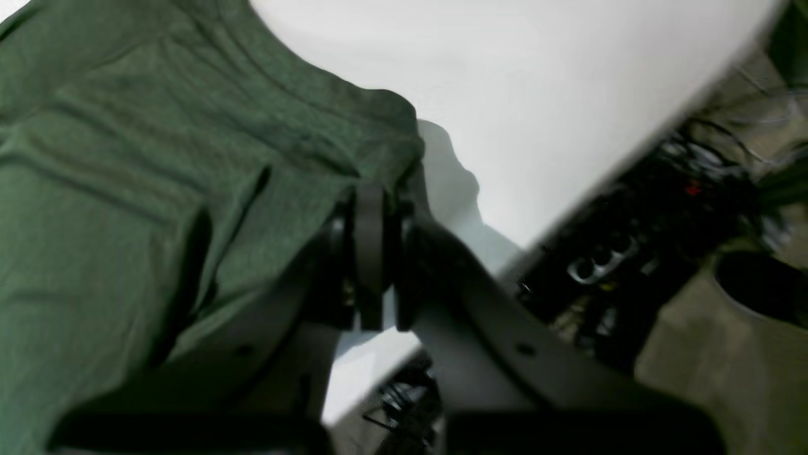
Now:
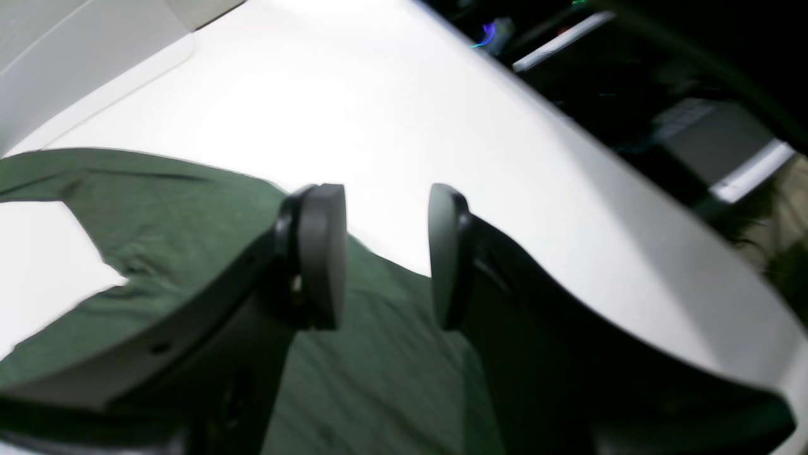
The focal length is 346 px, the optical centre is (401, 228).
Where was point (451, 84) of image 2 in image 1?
out of view
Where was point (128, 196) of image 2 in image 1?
out of view
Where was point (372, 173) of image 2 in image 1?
out of view
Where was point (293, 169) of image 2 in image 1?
out of view
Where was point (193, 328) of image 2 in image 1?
on the gripper
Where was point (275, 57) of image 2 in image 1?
out of view
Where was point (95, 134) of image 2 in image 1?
out of view
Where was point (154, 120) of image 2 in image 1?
out of view
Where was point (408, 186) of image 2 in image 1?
out of view
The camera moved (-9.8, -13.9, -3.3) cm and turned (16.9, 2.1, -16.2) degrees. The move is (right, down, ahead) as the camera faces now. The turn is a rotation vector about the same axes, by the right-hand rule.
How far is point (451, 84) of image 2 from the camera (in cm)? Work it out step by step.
Same point in image 1: out of view, so can't triangulate
Depth by eye ≈ 37.2 cm
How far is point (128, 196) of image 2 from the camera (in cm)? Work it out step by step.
Same point in image 1: out of view, so can't triangulate
Depth by eye ≈ 42.2 cm
